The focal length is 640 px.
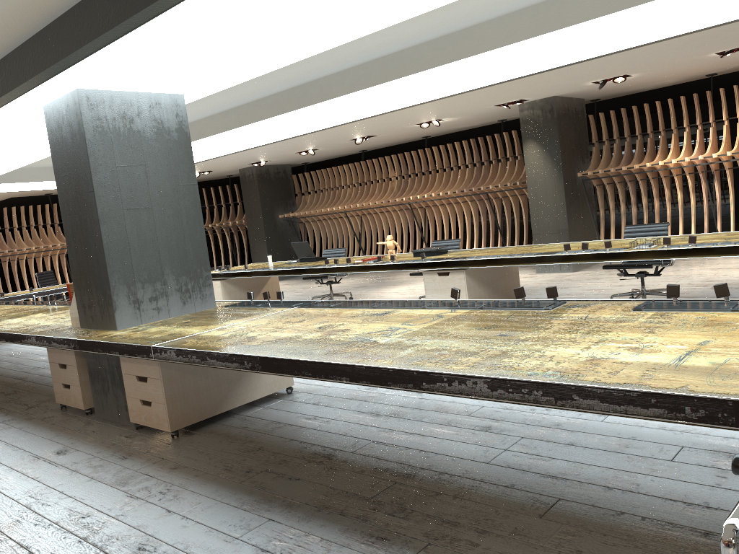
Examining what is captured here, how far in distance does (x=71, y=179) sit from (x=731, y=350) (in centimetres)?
454

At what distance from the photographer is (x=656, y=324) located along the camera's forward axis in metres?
2.76

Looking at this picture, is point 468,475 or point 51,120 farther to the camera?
point 51,120

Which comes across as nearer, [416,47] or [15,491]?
[15,491]

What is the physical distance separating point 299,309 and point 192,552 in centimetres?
206

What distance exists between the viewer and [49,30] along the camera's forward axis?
3943mm

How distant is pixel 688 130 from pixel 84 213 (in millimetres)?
8959

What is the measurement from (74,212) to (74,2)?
181cm

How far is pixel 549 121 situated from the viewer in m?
10.0

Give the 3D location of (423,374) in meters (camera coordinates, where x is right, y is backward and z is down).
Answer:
(0.21, -2.47, 0.42)

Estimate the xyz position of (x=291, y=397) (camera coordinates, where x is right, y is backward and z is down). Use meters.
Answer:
(-0.62, -5.09, 1.04)

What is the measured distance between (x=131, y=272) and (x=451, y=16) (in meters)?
3.12

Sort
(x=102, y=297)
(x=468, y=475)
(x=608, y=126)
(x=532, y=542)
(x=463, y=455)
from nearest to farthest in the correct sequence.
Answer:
1. (x=532, y=542)
2. (x=468, y=475)
3. (x=463, y=455)
4. (x=102, y=297)
5. (x=608, y=126)

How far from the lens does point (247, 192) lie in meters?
15.3

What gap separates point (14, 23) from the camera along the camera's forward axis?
3.85 metres

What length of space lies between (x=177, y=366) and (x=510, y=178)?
8899 millimetres

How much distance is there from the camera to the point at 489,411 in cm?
414

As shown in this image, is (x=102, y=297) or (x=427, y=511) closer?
(x=427, y=511)

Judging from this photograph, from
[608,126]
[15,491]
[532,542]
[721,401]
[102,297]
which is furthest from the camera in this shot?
[608,126]

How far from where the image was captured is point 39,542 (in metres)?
3.11

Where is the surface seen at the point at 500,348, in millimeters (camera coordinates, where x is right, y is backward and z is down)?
(553, -2699, 346)

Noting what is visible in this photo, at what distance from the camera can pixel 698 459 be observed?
121 inches

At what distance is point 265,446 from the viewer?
159 inches
